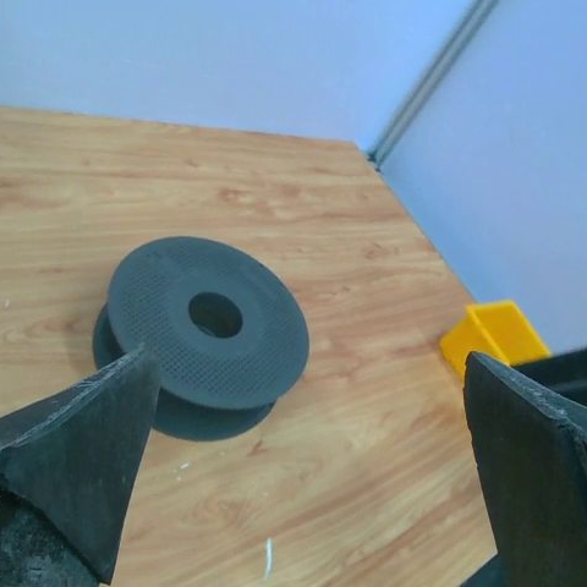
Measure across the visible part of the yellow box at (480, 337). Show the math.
True size: about 13.9 cm
Opposite edges: (440, 347), (531, 325)
Apparent size = sqrt((531 - 440)^2 + (347 - 325)^2) = 94 px
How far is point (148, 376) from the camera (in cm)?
13.7
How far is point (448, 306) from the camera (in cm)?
83.6
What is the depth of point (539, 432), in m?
0.099
